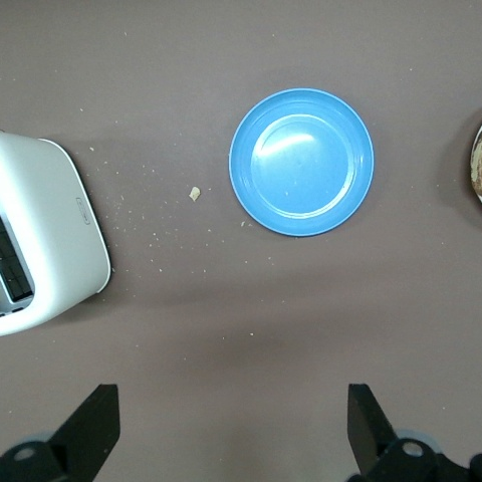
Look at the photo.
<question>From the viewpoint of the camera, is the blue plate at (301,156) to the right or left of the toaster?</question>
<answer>right</answer>
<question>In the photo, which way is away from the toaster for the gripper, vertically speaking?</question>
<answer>down</answer>
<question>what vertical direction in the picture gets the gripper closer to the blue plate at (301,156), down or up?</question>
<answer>up</answer>
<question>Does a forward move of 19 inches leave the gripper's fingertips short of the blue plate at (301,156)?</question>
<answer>No</answer>
